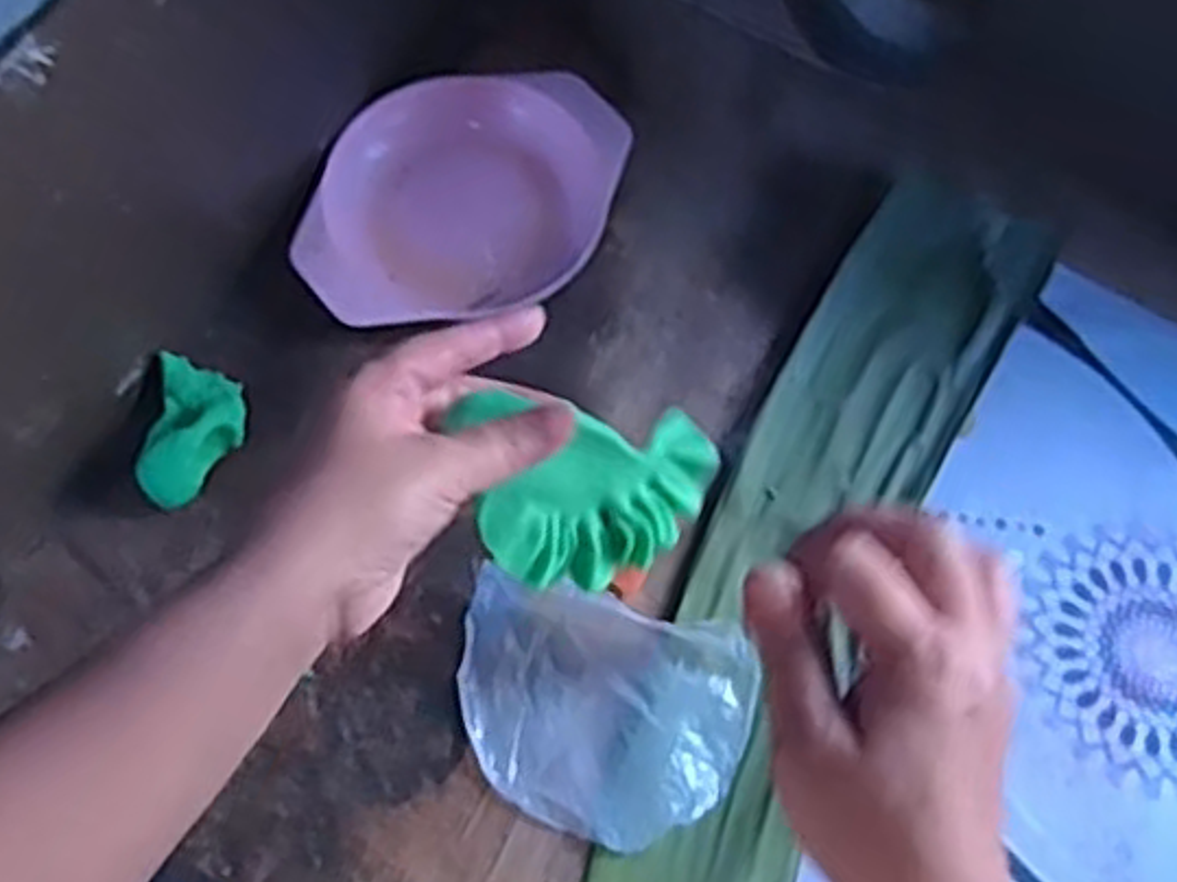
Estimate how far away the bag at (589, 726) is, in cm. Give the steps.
Opposite edges: (455, 679), (744, 753)
Actual size ≈ 13.7 cm
Size in pixels = √((744 - 455)² + (753 - 679)²) = 298 px
Focal length ≈ 1270 px
Distance from the camera = focal length · actual size / size in pixels = 1270 · 13.7 / 298 = 58.4 cm
